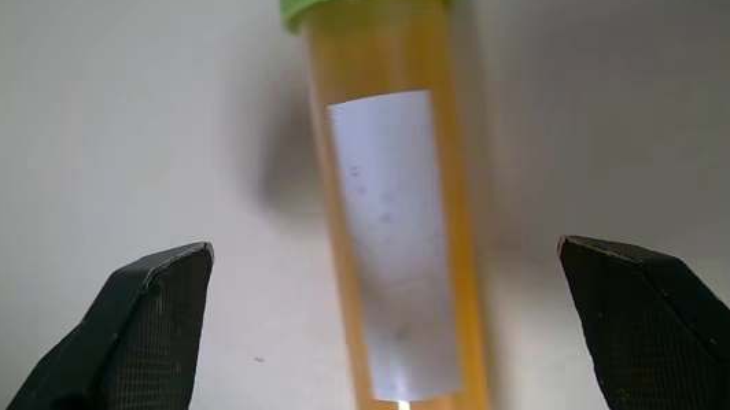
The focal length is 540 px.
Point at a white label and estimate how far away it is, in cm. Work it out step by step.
Location: (383, 132)
Edges: (379, 97), (422, 399)
Size in pixels = √((422 − 379)² + (399 − 97)²) = 305 px
Actual size ≈ 5.8 cm
Distance from the camera = focal length × actual size ÷ size in pixels = 540 × 5.8 ÷ 305 = 10.3 cm
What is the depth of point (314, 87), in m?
0.103
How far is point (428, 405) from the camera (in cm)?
10.6
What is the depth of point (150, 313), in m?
0.075
